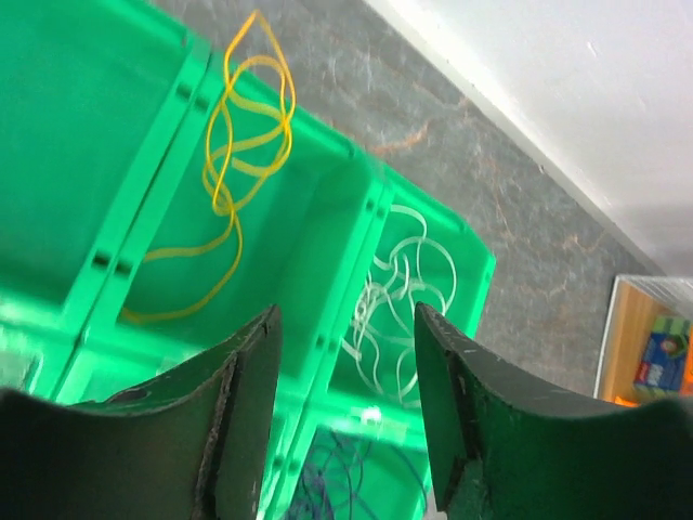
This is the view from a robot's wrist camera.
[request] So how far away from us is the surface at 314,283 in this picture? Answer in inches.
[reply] 11 inches
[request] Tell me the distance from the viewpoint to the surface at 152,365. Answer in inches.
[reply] 8 inches
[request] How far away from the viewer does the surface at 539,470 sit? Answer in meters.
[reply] 0.06 meters
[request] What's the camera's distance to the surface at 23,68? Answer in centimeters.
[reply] 23 centimeters
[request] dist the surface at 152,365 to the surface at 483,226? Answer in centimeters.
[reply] 34 centimeters
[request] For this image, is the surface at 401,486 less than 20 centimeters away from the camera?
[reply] Nope
